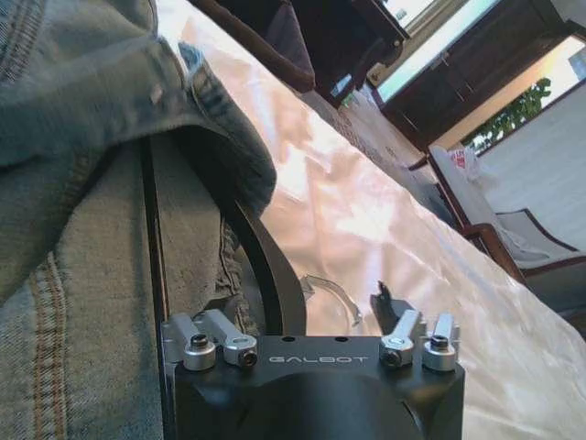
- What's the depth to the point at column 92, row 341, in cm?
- approximately 16.0 centimetres
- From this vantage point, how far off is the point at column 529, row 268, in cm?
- approximately 243.8 centimetres
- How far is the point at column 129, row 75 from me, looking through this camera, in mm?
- approximately 185 millimetres
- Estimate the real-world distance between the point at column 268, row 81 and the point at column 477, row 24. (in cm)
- approximately 449.3 centimetres
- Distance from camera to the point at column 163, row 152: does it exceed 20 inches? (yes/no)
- no
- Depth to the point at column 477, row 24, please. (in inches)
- approximately 154.8 inches
